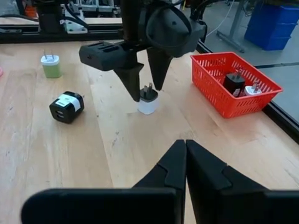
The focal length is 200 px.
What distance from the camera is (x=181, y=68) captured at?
474 mm

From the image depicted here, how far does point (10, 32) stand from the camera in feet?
1.623

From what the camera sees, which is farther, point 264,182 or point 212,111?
point 212,111

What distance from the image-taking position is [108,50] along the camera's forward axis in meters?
0.236

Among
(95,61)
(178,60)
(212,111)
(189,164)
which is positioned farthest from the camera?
(178,60)

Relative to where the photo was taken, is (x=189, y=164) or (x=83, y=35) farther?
(x=83, y=35)

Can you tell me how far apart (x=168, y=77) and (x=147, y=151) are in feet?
0.682

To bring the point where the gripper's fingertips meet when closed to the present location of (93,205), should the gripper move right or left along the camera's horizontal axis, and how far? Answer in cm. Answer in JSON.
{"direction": "left", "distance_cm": 2.9}

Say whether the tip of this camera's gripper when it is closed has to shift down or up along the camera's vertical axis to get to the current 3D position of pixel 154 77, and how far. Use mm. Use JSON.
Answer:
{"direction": "up", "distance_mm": 78}

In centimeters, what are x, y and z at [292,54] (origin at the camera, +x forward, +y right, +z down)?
(273.6, 206.8, -83.4)

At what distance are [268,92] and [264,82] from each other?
0.045 m

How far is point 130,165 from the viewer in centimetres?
26.7

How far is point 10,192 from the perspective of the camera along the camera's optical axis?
23.3 centimetres

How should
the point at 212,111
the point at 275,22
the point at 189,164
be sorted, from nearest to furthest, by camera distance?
the point at 189,164, the point at 212,111, the point at 275,22

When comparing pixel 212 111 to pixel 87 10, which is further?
pixel 87 10

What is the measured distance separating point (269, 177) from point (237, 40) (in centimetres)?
315.4

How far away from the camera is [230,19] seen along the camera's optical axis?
334.9cm

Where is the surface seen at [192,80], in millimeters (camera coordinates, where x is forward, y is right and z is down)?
(439, 95, -69)

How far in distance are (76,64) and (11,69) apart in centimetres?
12.1

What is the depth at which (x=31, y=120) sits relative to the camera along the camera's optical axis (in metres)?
0.318

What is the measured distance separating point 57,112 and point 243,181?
0.297 meters

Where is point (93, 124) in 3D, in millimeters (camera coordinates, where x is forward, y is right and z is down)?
(321, -87, 19)

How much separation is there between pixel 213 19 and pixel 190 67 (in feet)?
11.039

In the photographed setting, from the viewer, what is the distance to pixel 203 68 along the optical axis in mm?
367

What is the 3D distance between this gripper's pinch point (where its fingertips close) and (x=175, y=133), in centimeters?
21.1

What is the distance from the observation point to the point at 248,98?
31.3 cm

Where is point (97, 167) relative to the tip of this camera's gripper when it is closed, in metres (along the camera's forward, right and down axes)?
(0.156, -0.085, 0.052)
